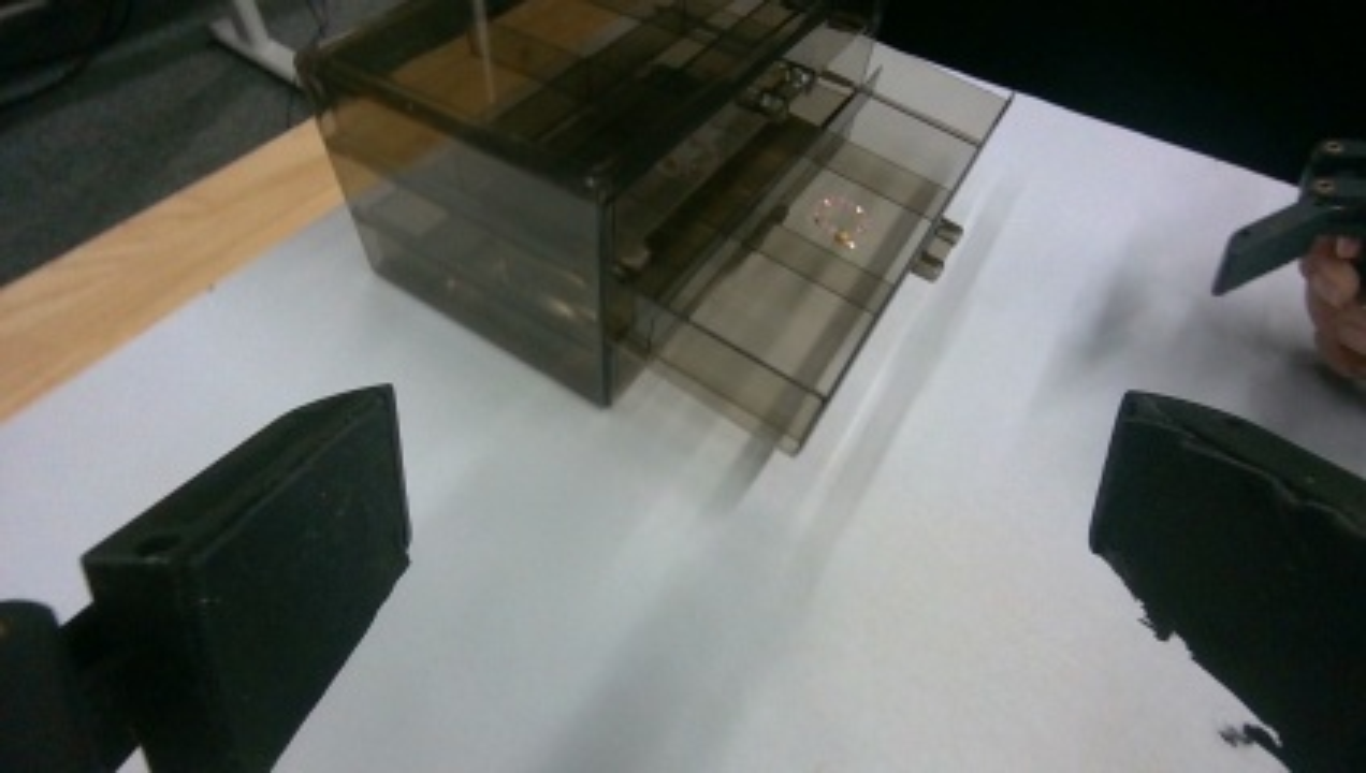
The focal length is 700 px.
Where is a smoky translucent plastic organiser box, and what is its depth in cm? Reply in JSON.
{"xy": [645, 185], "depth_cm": 21.9}
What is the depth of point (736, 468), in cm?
26.9
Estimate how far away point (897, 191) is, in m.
0.38
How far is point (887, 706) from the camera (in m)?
0.22
